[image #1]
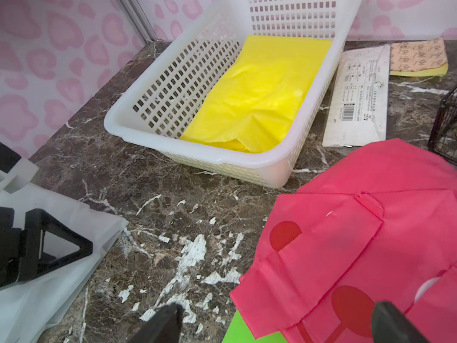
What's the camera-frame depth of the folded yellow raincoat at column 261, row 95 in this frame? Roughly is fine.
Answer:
Roughly 15 inches.
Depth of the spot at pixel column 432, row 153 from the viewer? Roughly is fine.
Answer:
Roughly 10 inches.
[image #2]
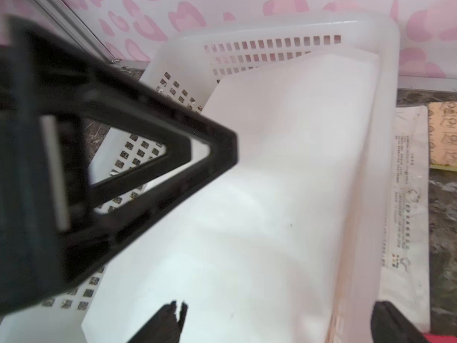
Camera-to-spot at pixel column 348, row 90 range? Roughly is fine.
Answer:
Roughly 7 inches.
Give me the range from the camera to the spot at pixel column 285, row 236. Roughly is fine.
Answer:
Roughly 6 inches.
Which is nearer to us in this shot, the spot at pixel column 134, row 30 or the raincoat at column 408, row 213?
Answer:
The raincoat at column 408, row 213.
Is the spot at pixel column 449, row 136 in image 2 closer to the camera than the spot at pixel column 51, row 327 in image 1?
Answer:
Yes.
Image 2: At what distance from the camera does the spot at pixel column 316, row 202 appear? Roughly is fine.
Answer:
Roughly 6 inches.
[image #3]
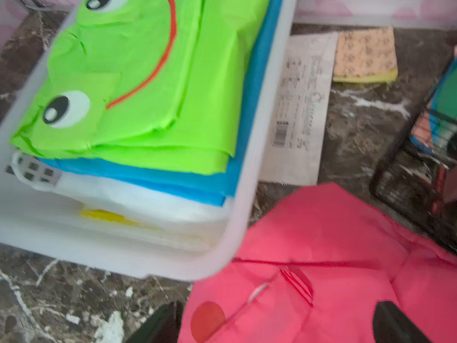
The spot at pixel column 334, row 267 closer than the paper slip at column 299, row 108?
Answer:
Yes.
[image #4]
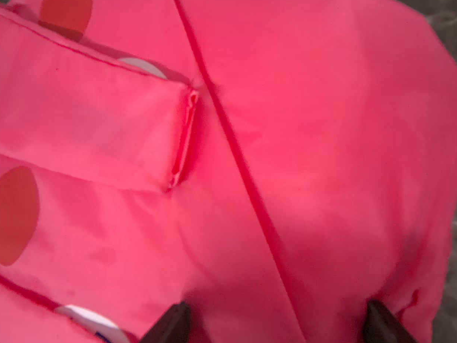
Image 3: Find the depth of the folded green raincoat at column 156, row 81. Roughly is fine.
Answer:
Roughly 9 inches.
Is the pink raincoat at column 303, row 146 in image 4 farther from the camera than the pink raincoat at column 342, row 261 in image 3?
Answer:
No.
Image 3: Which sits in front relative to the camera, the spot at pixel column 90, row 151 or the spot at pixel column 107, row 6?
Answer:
The spot at pixel column 90, row 151.
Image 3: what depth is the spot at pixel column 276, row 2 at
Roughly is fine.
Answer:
Roughly 10 inches.
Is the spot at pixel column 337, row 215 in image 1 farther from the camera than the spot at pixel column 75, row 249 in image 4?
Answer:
Yes.
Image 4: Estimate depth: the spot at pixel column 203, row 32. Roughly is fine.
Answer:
Roughly 4 inches.
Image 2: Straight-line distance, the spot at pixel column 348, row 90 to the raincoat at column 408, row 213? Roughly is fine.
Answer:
Roughly 5 inches.
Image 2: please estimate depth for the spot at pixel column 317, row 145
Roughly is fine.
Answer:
Roughly 7 inches.
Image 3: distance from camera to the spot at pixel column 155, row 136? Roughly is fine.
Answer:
Roughly 8 inches.
